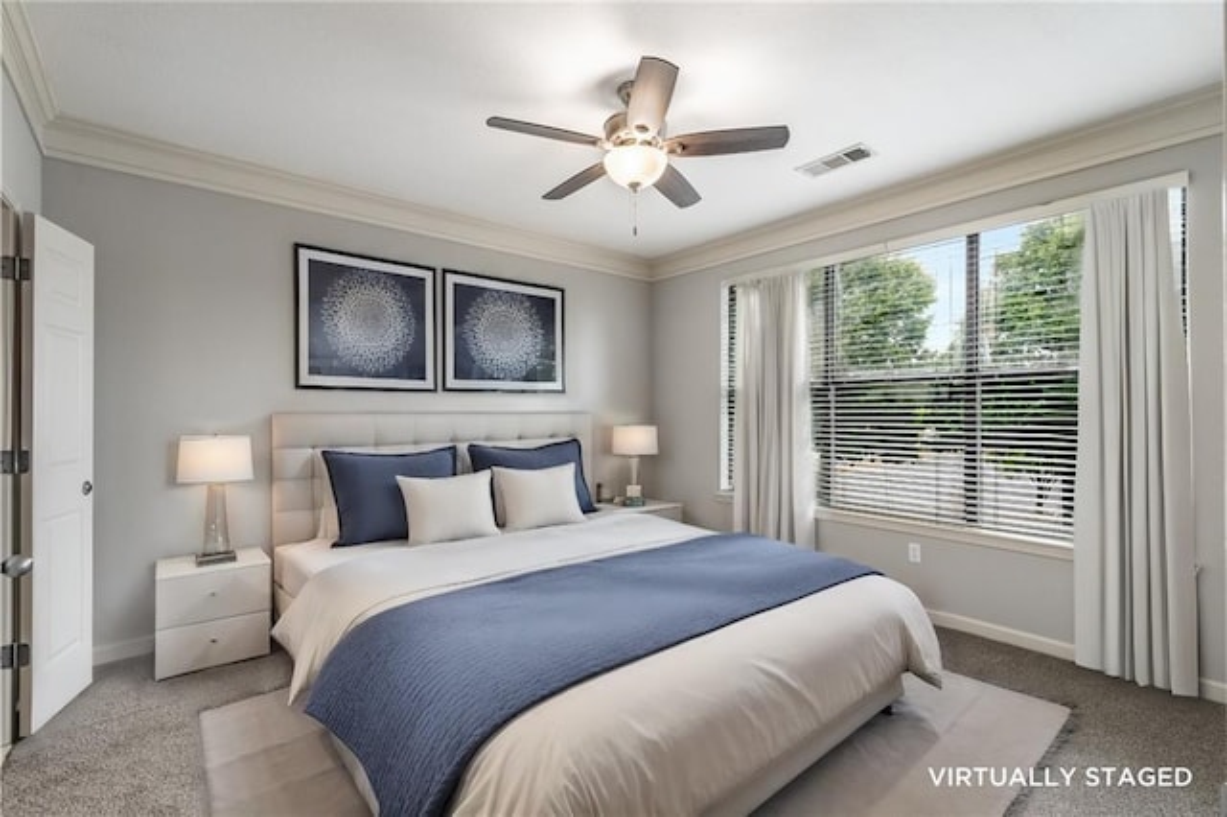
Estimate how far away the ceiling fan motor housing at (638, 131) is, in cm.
232.1
